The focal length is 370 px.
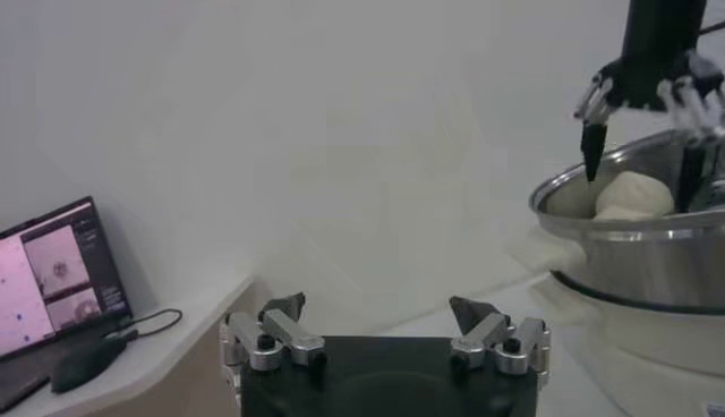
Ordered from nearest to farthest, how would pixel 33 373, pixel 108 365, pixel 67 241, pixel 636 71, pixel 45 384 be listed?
pixel 636 71 < pixel 108 365 < pixel 45 384 < pixel 33 373 < pixel 67 241

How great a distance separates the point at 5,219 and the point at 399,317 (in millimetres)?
870

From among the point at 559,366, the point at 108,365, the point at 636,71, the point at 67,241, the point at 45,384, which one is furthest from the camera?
the point at 67,241

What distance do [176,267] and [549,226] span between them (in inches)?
28.36

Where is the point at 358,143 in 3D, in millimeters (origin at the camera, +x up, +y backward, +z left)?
(134, -705, 8)

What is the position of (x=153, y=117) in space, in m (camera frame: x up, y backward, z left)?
(0.193, -0.737, 0.415)

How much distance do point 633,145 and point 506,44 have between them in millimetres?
300

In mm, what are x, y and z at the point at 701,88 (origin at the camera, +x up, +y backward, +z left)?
(98, -289, -265)

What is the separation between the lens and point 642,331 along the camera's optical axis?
0.300 m

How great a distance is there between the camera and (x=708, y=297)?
0.828 ft

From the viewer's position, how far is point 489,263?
71.3 centimetres

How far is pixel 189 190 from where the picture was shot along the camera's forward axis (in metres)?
0.754

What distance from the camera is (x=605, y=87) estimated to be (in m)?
0.359

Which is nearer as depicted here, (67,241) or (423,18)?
(423,18)

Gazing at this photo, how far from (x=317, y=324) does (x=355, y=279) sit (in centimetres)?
12.6

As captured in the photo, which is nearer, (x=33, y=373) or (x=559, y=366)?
(x=559, y=366)

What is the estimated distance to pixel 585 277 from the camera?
1.081ft

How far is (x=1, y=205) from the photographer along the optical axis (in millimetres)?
798

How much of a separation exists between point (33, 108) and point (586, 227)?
0.994 meters

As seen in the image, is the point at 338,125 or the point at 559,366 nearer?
the point at 559,366

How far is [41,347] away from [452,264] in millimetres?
871

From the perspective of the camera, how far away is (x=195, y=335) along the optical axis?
0.518 meters

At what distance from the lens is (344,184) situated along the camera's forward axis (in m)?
0.719
